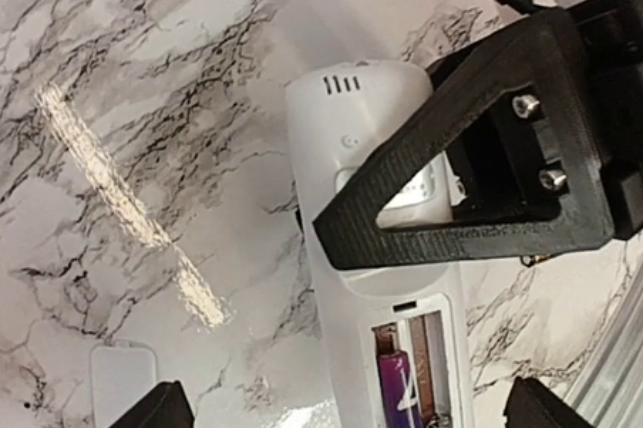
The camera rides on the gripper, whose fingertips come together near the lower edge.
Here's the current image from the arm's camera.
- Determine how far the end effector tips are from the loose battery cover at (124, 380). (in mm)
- Something like 123 mm.
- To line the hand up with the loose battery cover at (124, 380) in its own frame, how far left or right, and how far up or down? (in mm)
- It's 91 mm to the left and 64 mm down.
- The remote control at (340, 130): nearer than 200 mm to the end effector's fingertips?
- Yes.
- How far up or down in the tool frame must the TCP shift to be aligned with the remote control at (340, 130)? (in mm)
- The TCP, moving up or down in the gripper's own frame to center on the remote control at (340, 130), needs to go 42 mm up.
